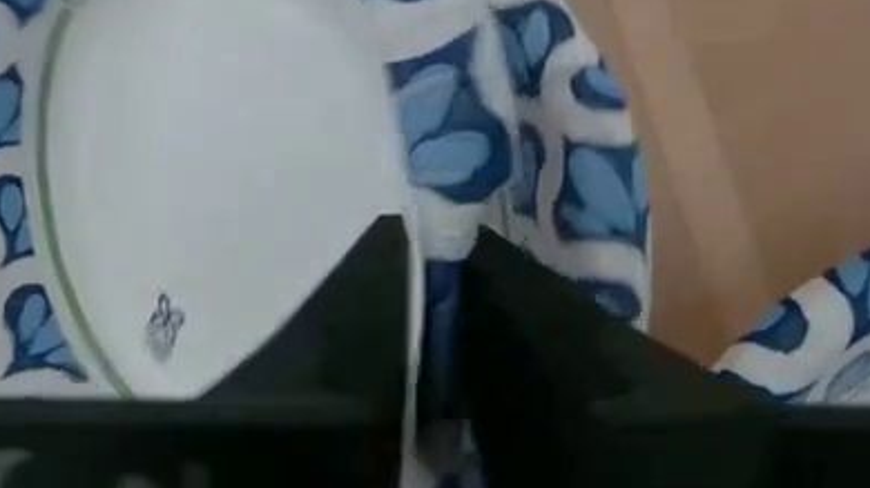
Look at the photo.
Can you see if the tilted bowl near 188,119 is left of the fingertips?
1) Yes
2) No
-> 1
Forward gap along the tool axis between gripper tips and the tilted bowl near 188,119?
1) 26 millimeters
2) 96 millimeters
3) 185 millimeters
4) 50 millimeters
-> 4
